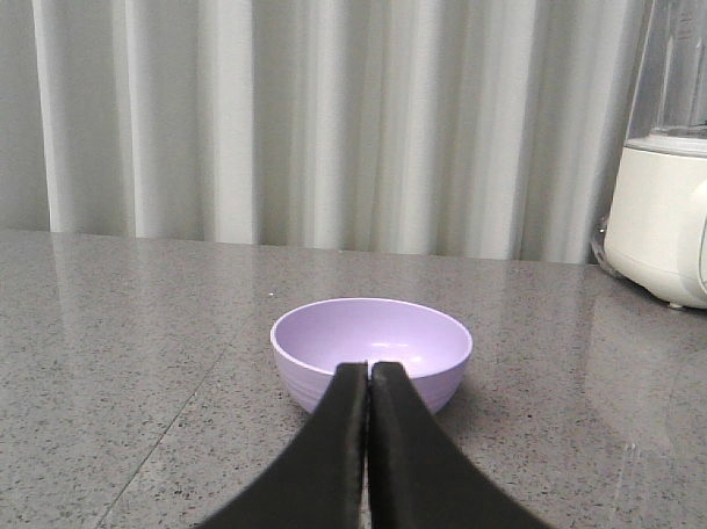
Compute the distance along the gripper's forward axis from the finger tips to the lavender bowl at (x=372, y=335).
~11.2 in.
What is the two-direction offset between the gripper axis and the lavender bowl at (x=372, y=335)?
0.1 in right, 5.5 in down.
